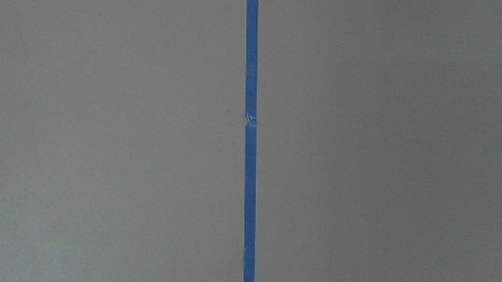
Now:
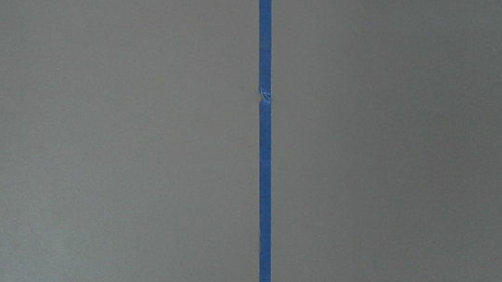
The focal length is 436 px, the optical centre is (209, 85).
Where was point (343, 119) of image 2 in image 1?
[323, 143]
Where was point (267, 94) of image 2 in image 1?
[253, 118]
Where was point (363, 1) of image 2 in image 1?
[343, 33]
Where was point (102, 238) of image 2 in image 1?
[96, 251]
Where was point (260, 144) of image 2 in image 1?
[246, 165]
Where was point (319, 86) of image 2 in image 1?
[302, 112]
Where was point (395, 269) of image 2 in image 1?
out of view
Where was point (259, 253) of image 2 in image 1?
[244, 268]
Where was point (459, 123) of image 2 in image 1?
[432, 148]
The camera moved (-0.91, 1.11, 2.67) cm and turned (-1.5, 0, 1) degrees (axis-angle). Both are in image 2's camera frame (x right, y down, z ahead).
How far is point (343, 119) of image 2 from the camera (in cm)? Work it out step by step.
In image 1: (323, 143)
Lens distortion: small
With the camera's turn undone = (323, 143) rotated by (1.5, 0, -1) degrees = (324, 129)
Disparity in x = 324 - 343 = -19 px
Pixels from centre = 324 - 209 = 115 px
Depth = (focal length · move right - pixels from centre · move ahead) / disparity = (436 · (-0.91) - 115 · 2.67) / (-19) = (-396.76 - 307.05) / (-19) = -703.81 / (-19) = 37.0 cm
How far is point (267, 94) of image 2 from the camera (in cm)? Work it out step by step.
In image 1: (253, 118)
Lens distortion: small
With the camera's turn undone = (253, 118) rotated by (1.5, 0, -1) degrees = (253, 106)
Disparity in x = 253 - 267 = -14 px
Pixels from centre = 253 - 209 = 44 px
Depth = (focal length · move right - pixels from centre · move ahead) / disparity = (436 · (-0.91) - 44 · 2.67) / (-14) = (-396.76 - 117.48) / (-14) = -514.24 / (-14) = 36.7 cm
